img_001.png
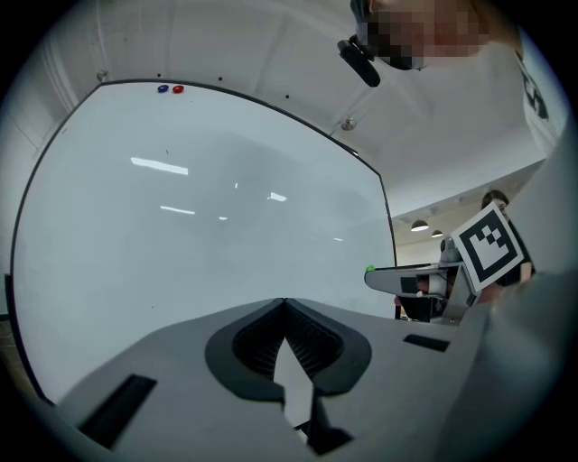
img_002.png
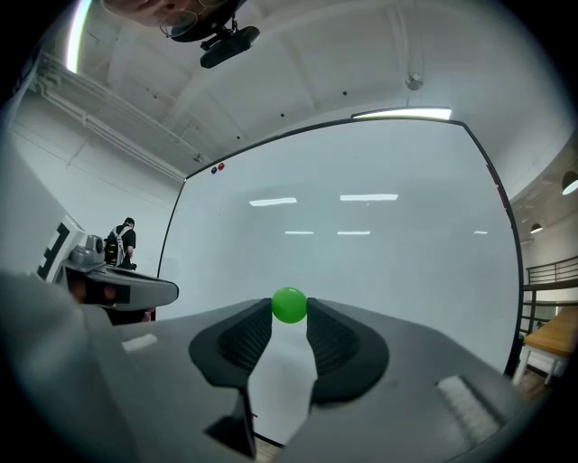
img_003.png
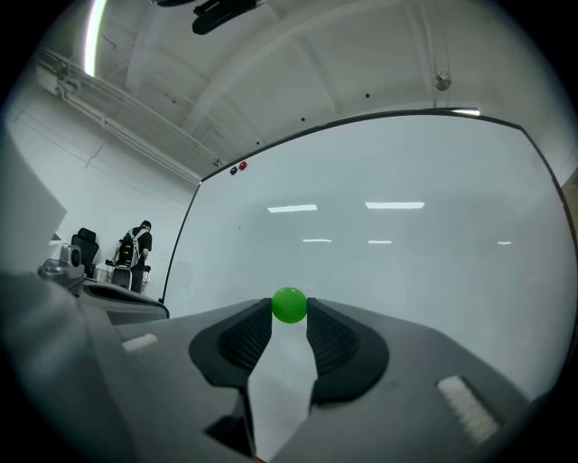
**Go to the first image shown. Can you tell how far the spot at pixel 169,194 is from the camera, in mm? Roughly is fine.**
164

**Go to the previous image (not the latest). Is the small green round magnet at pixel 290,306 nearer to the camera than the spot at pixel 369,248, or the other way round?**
small green round magnet at pixel 290,306

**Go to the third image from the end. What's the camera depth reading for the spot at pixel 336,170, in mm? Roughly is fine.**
379

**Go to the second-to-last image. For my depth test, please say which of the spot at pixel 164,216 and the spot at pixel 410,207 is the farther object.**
spot at pixel 164,216

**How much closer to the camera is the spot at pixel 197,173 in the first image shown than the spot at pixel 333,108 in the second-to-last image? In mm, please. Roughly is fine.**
1373

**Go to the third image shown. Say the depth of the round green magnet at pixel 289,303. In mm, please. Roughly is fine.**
105

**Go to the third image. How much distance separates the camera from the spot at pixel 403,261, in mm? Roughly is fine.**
128

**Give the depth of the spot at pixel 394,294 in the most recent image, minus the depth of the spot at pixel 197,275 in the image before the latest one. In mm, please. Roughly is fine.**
-225

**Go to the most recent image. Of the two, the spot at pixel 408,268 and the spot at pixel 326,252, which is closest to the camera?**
spot at pixel 408,268

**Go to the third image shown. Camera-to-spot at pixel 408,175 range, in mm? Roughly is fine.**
153

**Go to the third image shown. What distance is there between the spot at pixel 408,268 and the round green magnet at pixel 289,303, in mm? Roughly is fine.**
136

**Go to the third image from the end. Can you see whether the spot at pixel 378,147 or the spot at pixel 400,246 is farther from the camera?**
spot at pixel 400,246

